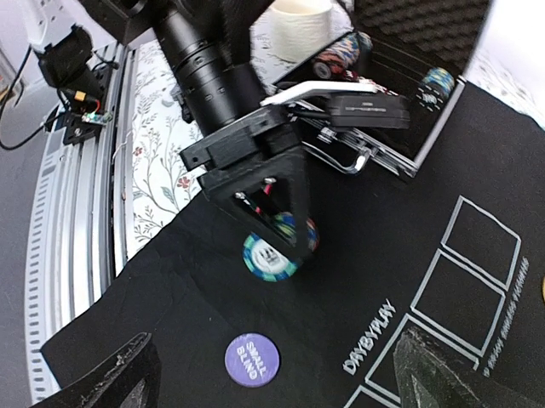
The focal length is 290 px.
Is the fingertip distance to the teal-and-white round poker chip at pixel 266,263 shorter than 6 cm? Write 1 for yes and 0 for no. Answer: 0
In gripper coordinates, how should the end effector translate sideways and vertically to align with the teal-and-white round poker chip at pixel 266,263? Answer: 0.7 cm left; 5.2 cm down
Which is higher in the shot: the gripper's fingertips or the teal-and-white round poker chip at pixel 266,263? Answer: the teal-and-white round poker chip at pixel 266,263
